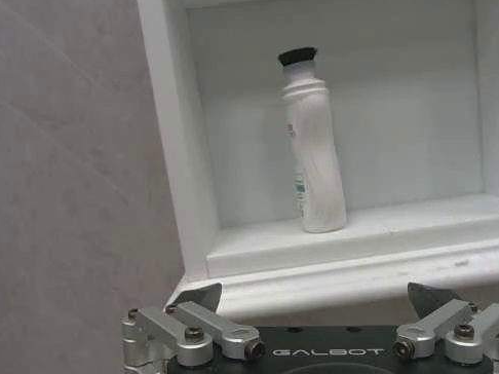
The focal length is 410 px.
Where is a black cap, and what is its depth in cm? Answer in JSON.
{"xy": [297, 55], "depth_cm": 31.9}
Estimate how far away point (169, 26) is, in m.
0.29
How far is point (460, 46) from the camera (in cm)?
38.6
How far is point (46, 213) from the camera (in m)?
0.40
